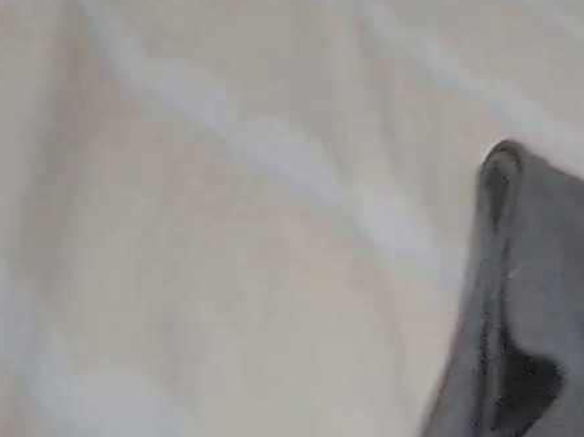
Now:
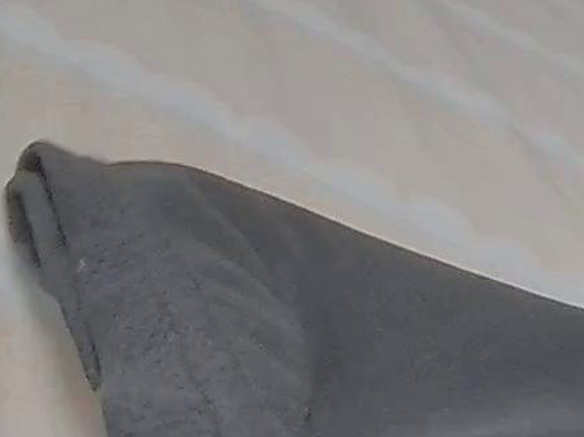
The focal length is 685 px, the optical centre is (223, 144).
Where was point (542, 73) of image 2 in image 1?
out of view
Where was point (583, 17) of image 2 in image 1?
out of view
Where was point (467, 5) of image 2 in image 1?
out of view
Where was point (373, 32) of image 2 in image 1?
out of view
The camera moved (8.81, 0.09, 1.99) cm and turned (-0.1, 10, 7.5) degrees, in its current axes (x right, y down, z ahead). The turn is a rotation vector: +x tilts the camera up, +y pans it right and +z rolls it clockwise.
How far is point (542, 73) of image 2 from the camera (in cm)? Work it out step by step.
Same point in image 1: out of view, so can't triangulate
Depth by eye ≈ 30.7 cm
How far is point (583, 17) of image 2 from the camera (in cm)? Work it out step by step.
Same point in image 1: out of view, so can't triangulate
Depth by eye ≈ 37.9 cm
